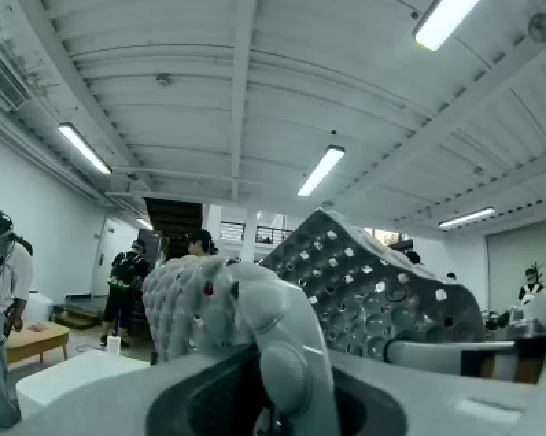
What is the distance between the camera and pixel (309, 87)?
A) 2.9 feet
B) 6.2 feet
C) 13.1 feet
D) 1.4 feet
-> B
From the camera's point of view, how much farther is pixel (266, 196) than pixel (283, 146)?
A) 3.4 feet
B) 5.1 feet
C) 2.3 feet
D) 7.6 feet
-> B
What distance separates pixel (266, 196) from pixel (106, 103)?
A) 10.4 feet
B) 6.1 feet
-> A
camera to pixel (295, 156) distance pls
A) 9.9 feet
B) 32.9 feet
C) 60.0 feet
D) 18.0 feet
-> A
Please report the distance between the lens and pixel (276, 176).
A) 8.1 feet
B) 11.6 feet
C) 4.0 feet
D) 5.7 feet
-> B
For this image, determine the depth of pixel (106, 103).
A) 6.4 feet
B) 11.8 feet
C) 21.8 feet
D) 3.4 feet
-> A
